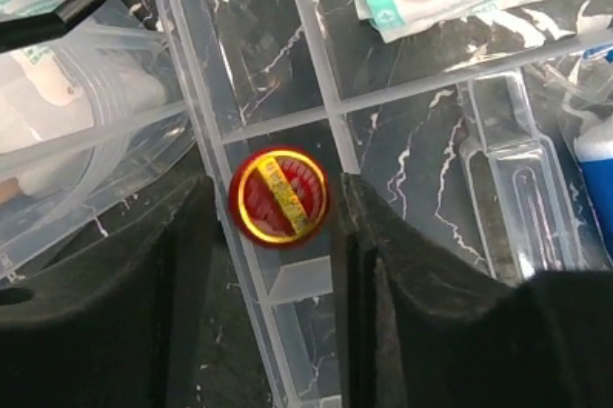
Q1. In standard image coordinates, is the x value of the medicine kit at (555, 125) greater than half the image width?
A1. yes

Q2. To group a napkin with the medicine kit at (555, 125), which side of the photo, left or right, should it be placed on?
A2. right

